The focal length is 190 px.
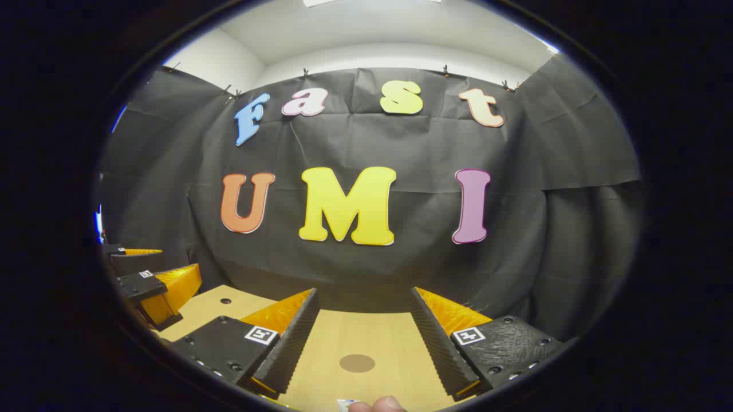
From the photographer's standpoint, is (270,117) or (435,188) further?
(270,117)

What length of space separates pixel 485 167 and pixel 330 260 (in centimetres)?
73.6

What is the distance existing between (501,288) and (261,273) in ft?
3.351

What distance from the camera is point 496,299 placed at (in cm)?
56.7

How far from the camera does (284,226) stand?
668mm

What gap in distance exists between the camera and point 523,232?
0.564 metres

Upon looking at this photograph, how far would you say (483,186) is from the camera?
0.597 metres

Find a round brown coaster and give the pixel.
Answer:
[357, 363]

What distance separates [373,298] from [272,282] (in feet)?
1.351

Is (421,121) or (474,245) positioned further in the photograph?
(421,121)

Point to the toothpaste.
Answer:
(346, 404)

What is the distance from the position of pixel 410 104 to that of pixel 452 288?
917mm

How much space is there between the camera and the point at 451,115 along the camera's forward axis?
0.690 m

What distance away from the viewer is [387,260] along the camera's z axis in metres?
0.621

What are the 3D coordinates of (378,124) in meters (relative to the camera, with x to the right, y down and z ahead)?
(0.047, -0.414, 0.696)

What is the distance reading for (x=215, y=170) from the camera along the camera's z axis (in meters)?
0.711

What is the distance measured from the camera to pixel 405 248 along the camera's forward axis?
2.027ft

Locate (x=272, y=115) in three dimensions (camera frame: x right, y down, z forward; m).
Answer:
(-0.484, -0.557, 0.730)

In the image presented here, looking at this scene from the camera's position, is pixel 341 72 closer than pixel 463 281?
No
